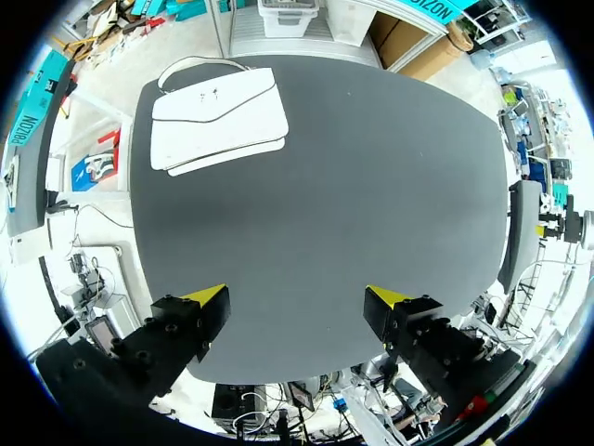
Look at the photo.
Prompt: the bag at 218,116 or the spot at 455,181 nearer to camera
Response: It's the bag at 218,116.

Prompt: Would you say the spot at 244,95 sits under 40 centimeters away from the camera? Reply YES or NO.
Response: YES

Prompt: Find the real distance, not the image one, between the spot at 455,181 and the bag at 218,116.
Response: Straight line: 51.9 centimeters.

Prompt: Let me know the depth of the spot at 187,146.
Response: 21.7 centimeters, roughly.

Prompt: What is the true 3D distance from the spot at 455,204 to the spot at 230,140?
Response: I get 50.3 centimeters.

